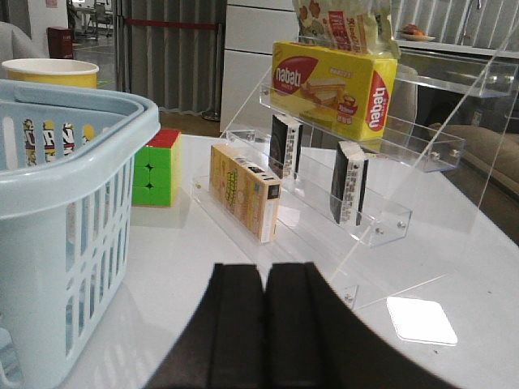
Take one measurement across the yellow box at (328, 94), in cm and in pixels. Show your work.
Physical size ≈ 9.2 cm
Edges: (323, 126), (336, 50)
Apparent size = sqrt((336 - 323)^2 + (126 - 50)^2) = 77 px
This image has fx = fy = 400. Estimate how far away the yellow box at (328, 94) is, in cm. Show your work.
Distance from the camera = focal length * physical size / apparent size = 400 * 9.2 / 77 = 47.8 cm
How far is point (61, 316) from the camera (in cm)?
26.4
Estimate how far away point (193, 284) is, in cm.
42.3
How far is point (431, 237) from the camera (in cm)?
49.1
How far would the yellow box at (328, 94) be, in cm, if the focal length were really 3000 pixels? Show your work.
Distance from the camera = focal length * physical size / apparent size = 3000 * 9.2 / 77 = 358.4 cm
